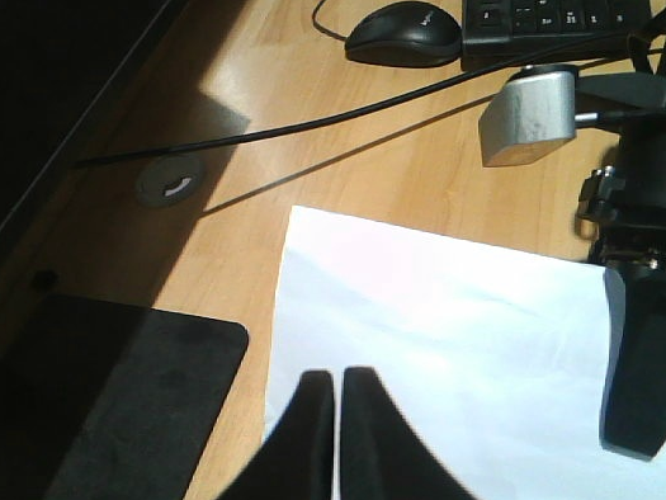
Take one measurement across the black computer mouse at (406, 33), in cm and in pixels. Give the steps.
Real span: about 9.8 cm
Edge pixels: (350, 33), (459, 33)
Span in the image = 459 - 350 = 109 px
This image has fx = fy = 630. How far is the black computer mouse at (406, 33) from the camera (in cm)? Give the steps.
Distance = focal length * real span / span in the image = 630 * 9.8 / 109 = 56.6 cm
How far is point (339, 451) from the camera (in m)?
0.11
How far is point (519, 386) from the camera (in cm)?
26.8
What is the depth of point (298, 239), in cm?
28.8
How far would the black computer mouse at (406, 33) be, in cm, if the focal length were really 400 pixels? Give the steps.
Distance = focal length * real span / span in the image = 400 * 9.8 / 109 = 36.0 cm
